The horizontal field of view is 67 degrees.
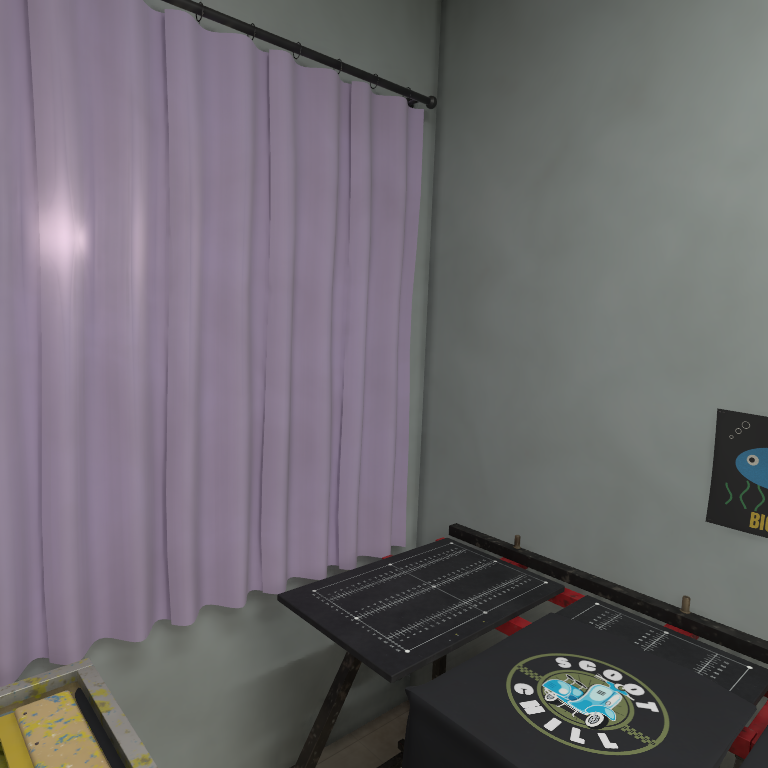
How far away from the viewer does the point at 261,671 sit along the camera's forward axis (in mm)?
1830

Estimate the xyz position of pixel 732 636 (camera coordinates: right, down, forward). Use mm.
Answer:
(811, 588, 1345)

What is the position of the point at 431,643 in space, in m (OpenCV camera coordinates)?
(0.106, 0.582, 1.295)

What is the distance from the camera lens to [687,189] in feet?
4.779

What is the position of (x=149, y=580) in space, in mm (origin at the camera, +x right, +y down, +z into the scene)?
(-598, 502, 1474)

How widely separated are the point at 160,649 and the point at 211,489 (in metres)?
0.462

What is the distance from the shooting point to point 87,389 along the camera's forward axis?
1.358 meters

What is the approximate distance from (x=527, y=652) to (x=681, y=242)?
1.069 m

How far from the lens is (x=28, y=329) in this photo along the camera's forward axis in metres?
1.274

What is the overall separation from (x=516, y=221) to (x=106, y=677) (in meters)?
1.751

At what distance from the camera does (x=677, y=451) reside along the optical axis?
150.5 centimetres

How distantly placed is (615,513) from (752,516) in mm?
346

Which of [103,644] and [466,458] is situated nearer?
[103,644]

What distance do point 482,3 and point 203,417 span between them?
1.601 m

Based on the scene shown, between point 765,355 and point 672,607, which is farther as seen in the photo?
point 672,607

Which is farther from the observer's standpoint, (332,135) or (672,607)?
(332,135)

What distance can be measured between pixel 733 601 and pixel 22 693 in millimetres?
1565

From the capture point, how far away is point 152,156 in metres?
1.396

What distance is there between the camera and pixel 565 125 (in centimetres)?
169.7

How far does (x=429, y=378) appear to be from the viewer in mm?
2156

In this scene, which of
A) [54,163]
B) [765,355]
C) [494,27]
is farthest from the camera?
[494,27]

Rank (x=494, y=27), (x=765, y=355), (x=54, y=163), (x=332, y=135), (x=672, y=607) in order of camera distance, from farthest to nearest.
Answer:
(x=494, y=27)
(x=332, y=135)
(x=672, y=607)
(x=765, y=355)
(x=54, y=163)

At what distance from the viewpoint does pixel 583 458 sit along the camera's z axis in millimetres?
1705
